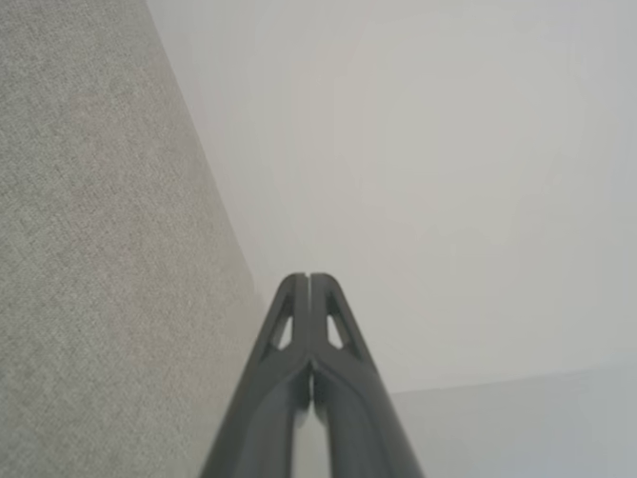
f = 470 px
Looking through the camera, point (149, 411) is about 26 centimetres away.
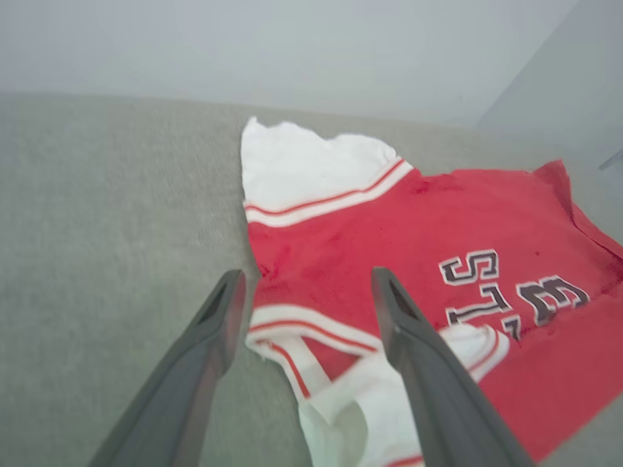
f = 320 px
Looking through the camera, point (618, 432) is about 24 centimetres away.
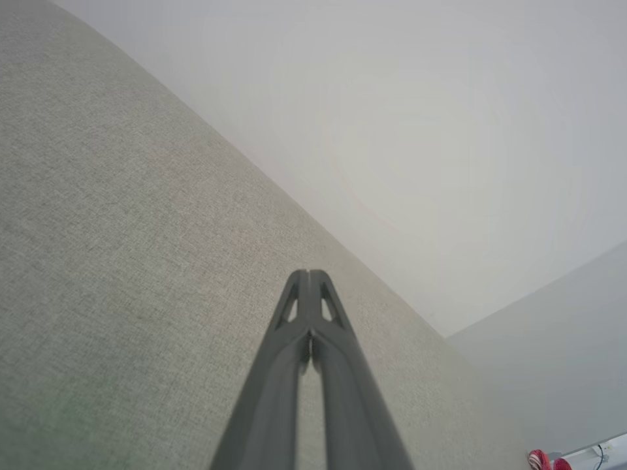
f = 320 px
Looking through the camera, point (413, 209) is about 66 centimetres away.
